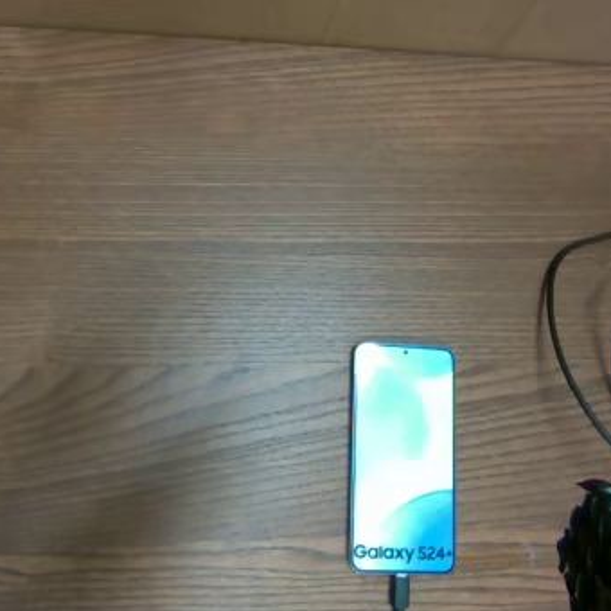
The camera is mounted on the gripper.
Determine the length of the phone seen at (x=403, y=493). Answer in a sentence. At its longest, the phone seen at (x=403, y=493) measures roughly 157mm.
